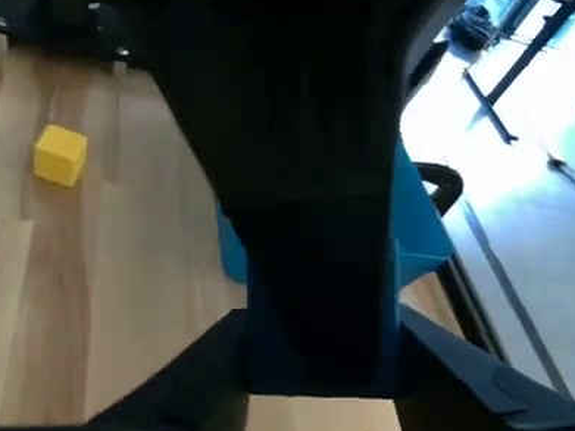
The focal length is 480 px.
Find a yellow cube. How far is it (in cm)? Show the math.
Position in the image: (61, 149)
Edges: (51, 179), (68, 129)
Span in the image = sqrt((68 - 51)^2 + (179 - 129)^2) = 53 px
Physical span: about 4.0 cm
Distance from the camera = focal length * physical span / span in the image = 480 * 4.0 / 53 = 36.2 cm
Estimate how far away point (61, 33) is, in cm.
45.1
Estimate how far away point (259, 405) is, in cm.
31.9
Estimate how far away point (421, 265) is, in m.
0.386
